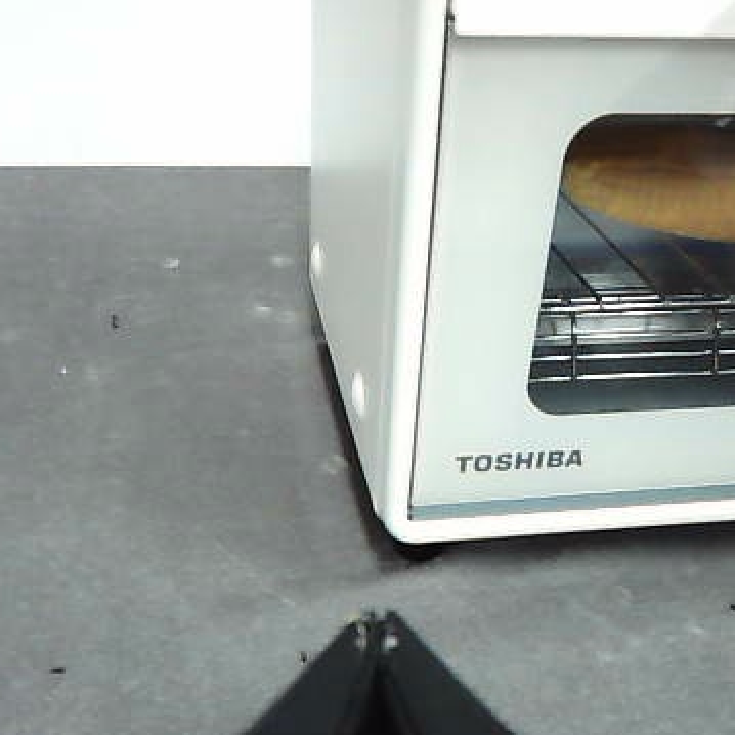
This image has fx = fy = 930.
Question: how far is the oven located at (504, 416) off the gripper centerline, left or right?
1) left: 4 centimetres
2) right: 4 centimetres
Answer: 2

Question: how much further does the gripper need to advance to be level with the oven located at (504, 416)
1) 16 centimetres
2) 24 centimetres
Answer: 1

